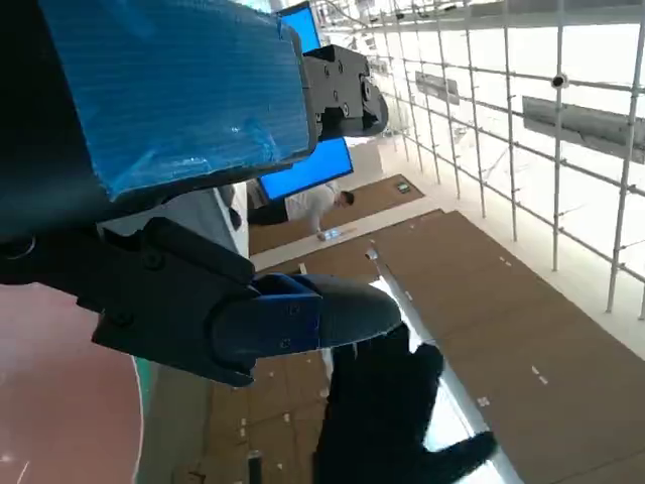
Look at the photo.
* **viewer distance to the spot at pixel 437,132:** 16.1 feet
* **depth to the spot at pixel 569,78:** 9.1 feet
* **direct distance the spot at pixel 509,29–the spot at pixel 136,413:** 12.8 feet
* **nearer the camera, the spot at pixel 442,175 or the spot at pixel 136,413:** the spot at pixel 136,413
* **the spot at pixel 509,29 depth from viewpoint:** 10.7 feet
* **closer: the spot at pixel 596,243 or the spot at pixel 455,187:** the spot at pixel 596,243
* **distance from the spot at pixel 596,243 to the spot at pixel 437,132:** 8.0 feet
